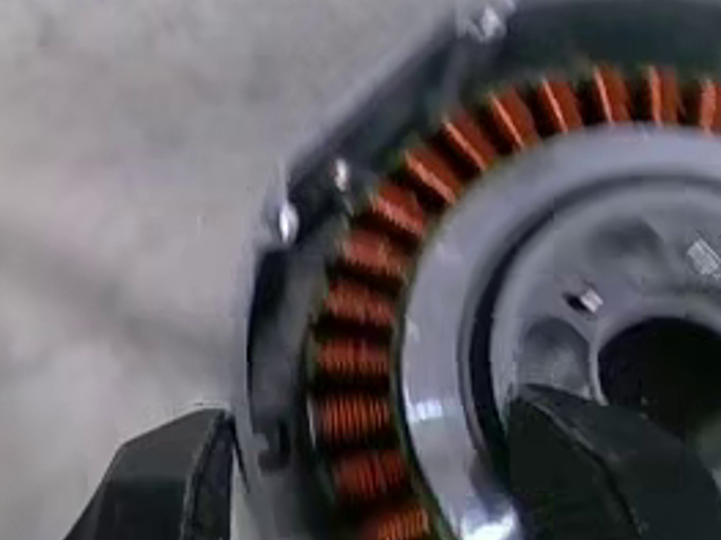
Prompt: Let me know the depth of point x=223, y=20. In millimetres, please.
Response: 150 millimetres

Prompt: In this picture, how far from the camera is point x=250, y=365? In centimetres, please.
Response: 12.4 centimetres

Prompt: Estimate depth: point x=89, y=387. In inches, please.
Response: 4.9 inches

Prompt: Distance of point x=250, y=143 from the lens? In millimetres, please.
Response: 142 millimetres

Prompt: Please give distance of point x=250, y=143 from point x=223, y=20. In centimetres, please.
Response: 2.0 centimetres

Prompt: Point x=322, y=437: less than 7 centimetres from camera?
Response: no

